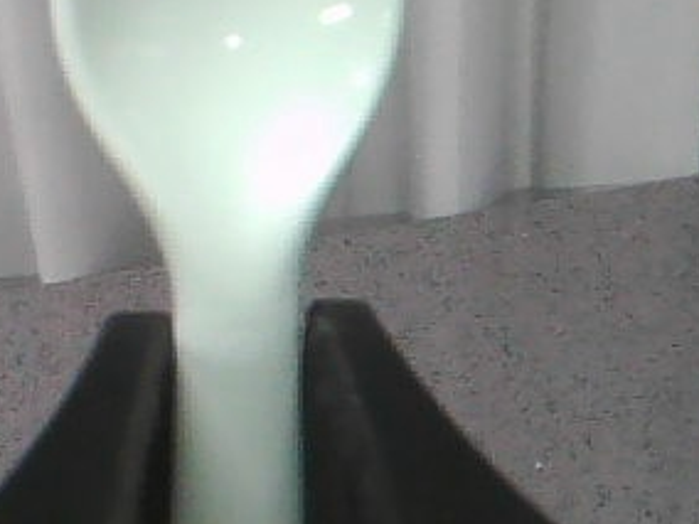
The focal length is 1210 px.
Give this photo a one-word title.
Spoon
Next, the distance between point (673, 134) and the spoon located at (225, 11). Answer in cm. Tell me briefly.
Approximately 71.3 cm.
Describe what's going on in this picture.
A shiny, pale green, spoon-shaped object is held upright between two dark gripper fingers, close to the camera. Behind it is a grey, speckled surface, with white hanging material that looks like a curtain along the back.
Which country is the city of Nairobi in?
Nairobi is in Kenya.
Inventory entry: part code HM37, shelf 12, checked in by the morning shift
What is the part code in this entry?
The part code is HM37.
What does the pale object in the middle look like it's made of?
Smooth, glossy plastic or ceramic
